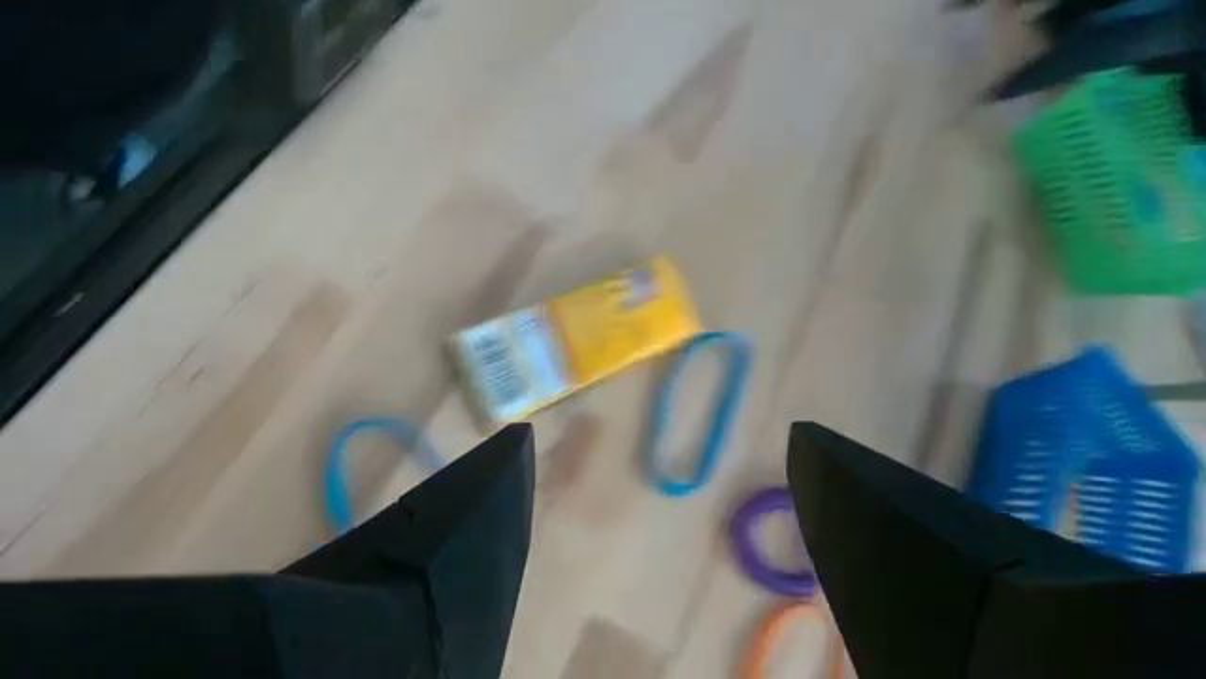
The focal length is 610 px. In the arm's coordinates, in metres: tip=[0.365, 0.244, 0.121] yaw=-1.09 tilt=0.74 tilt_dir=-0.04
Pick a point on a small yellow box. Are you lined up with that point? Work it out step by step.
Small yellow box: at (551, 347)
Where the gripper would land if lowered straight down: (501, 474)
Offset right in the image ≈ 0.012 m
Offset up in the image ≈ 0.045 m
Image right, in the arm's axes = (cos(yaw), sin(yaw)) = (cos(-1.09), sin(-1.09)) = (0.462, -0.887)
Image up, in the arm's axes = (-sin(yaw), cos(yaw)) = (0.887, 0.462)
Move = offset right * image right + offset up * image up = 0.012 * (0.462, -0.887) + 0.045 * (0.887, 0.462) = (0.045, 0.010) m
Goal = tip + move = (0.365, 0.244) + (0.045, 0.010) = (0.410, 0.254) m
Length of the move = sqrt(0.045^2 + 0.010^2) = 0.046 m
Lined up (within 0.02 m)? 0.046 >= 0.02, so no
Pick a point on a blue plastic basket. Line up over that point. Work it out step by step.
Blue plastic basket: at (1078, 434)
Where the gripper would land if lowered straight down: (501, 474)
Offset right in the image ≈ 0.267 m
Offset up in the image ≈ 0.022 m
Image right, in the arm's axes = (cos(yaw), sin(yaw)) = (cos(-1.09), sin(-1.09)) = (0.462, -0.887)
Image up, in the arm's axes = (-sin(yaw), cos(yaw)) = (0.887, 0.462)
Move = offset right * image right + offset up * image up = 0.267 * (0.462, -0.887) + 0.022 * (0.887, 0.462) = (0.143, -0.227) m
Goal = tip + move = (0.365, 0.244) + (0.143, -0.227) = (0.508, 0.017) m
Length of the move = sqrt(0.143^2 + (-0.227)^2) = 0.268 m
Already lined up (within 0.02 m)? 0.268 >= 0.02, so no
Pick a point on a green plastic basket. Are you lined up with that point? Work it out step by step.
Green plastic basket: at (1112, 159)
Where the gripper would land if lowered straight down: (501, 474)
Offset right in the image ≈ 0.364 m
Offset up in the image ≈ 0.197 m
Image right, in the arm's axes = (cos(yaw), sin(yaw)) = (cos(-1.09), sin(-1.09)) = (0.462, -0.887)
Image up, in the arm's axes = (-sin(yaw), cos(yaw)) = (0.887, 0.462)
Move = offset right * image right + offset up * image up = 0.364 * (0.462, -0.887) + 0.197 * (0.887, 0.462) = (0.343, -0.232) m
Goal = tip + move = (0.365, 0.244) + (0.343, -0.232) = (0.708, 0.012) m
Length of the move = sqrt(0.343^2 + (-0.232)^2) = 0.414 m
Lined up (within 0.02 m)? 0.414 >= 0.02, so no
